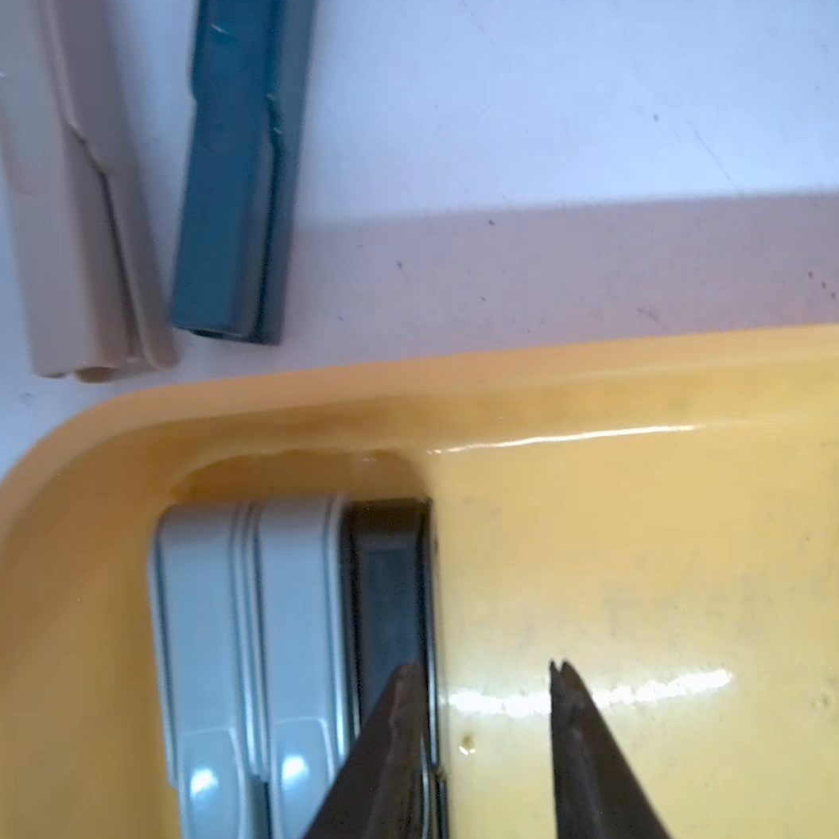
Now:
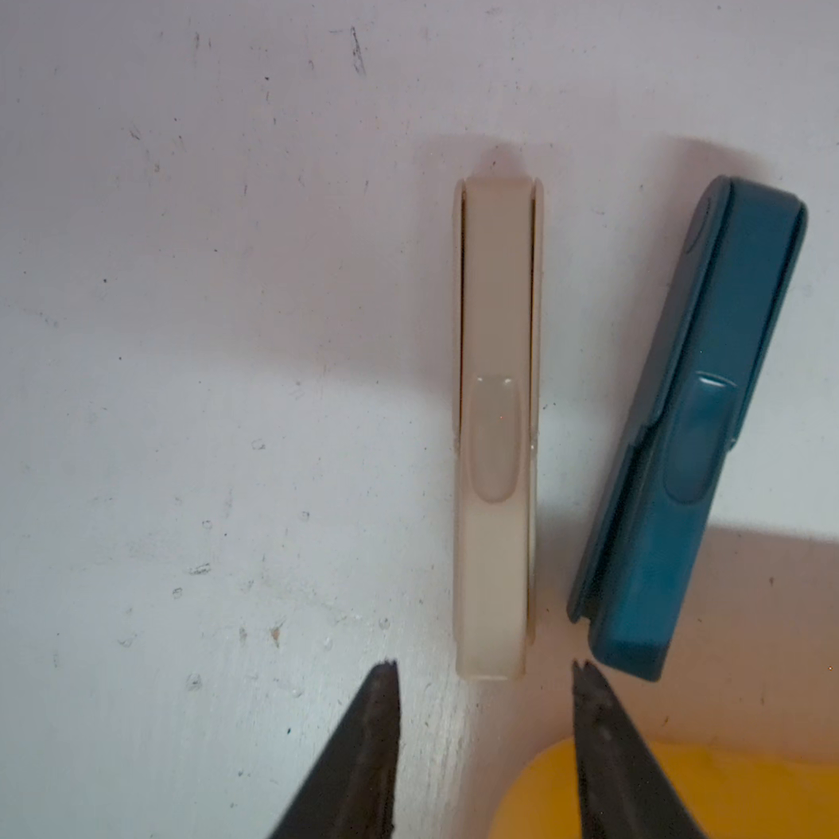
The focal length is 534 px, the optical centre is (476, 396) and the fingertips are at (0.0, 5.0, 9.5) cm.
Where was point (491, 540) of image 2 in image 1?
[38, 229]
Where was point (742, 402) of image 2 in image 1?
[272, 47]
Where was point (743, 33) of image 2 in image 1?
out of view
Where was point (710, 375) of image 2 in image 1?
[225, 22]
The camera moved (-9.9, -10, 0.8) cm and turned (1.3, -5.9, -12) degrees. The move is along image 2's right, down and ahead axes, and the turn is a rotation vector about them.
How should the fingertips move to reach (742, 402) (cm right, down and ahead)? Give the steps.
Same point in image 1: (272, 47)
Lens distortion: small
Corrected for the turn = (272, 47) rotated by (-1.3, 5.9, 12) degrees = (407, 45)
Parallax in y = 45 - 402 = -357 px
Pixels from centre = 45 - 396 = -351 px
Depth = (focal length · move down - pixels from centre · move ahead) / parallax = (534 · (-10) - (-351) · 0.8) / (-357) = (-5340 - (-280.8)) / (-357) = -5059.2 / (-357) = 14.2 cm
Right of the camera = (x - centre x) · depth / focal length = (742 - 476) · 14.2 / 534 = 7.1 cm
Down from the camera = (y - centre y) · depth / focal length = (402 - 396) · 14.2 / 534 = 0.2 cm
From the fingertips = (right, down, depth) - fingertips = (7.1, 0.2, 14.2) - (0.0, 5.0, 9.5) = (7.1, -4.8, 4.7) cm
Between the fingers? no
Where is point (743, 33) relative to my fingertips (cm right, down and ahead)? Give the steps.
Same point in image 1: out of view, so can't triangulate
Estimated depth ≈ 18.2 cm
Right of the camera ≈ 9.1 cm
Down from the camera ≈ -11.6 cm
From the fingertips = (right, down, depth) - fingertips = (9.1, -11.6, 18.2) - (0.0, 5.0, 9.5) = (9.1, -16.6, 8.7) cm
Between the fingers? no
